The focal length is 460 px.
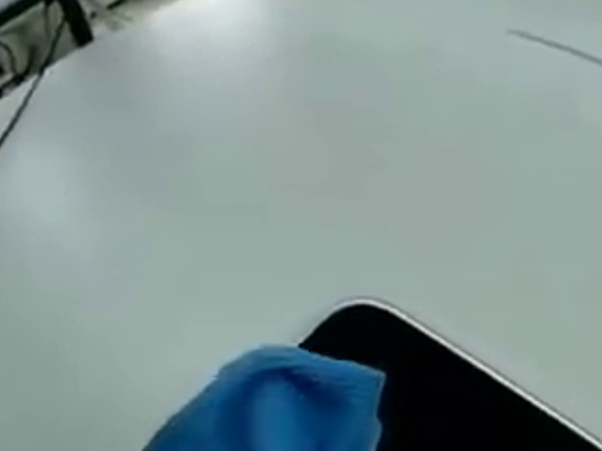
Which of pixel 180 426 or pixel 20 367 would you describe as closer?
pixel 180 426

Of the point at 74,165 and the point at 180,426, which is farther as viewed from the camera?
the point at 74,165

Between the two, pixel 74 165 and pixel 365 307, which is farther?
pixel 74 165

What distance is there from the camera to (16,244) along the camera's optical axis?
24.0 centimetres

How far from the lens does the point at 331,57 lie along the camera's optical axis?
0.35 m

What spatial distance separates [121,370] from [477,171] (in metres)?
0.19

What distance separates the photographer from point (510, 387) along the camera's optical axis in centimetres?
13.4

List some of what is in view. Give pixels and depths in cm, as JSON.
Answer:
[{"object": "blue cleaning cloth", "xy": [272, 430], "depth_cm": 10.9}, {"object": "round white table", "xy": [413, 124], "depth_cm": 26.2}]

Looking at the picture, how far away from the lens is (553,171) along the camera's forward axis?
8.54 inches

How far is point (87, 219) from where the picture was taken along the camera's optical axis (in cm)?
24.3

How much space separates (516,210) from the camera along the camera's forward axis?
0.20 m

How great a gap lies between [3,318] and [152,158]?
5.27 inches

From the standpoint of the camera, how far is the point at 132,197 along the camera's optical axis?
0.25 meters

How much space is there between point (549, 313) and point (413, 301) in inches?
2.21

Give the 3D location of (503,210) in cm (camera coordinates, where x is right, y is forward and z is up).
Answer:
(9.6, 20.1, 0.9)

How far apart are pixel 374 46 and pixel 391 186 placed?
187 millimetres

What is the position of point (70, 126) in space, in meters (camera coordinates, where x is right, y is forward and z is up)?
(-0.191, 0.344, 0.089)

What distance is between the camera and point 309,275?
18.9 cm
